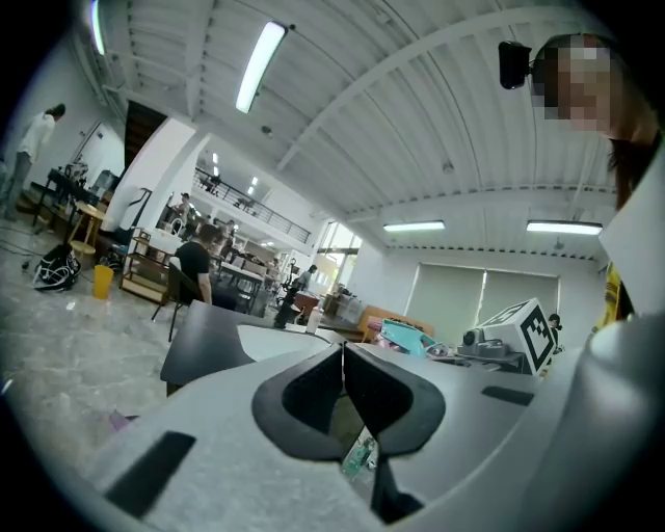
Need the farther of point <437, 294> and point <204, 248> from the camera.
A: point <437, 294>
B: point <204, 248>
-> A
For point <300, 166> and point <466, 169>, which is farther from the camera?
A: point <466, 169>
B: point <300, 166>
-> B
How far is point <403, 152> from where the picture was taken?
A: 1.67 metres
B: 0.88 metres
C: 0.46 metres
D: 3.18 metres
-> A
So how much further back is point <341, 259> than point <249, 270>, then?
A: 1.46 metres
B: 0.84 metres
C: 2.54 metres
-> C
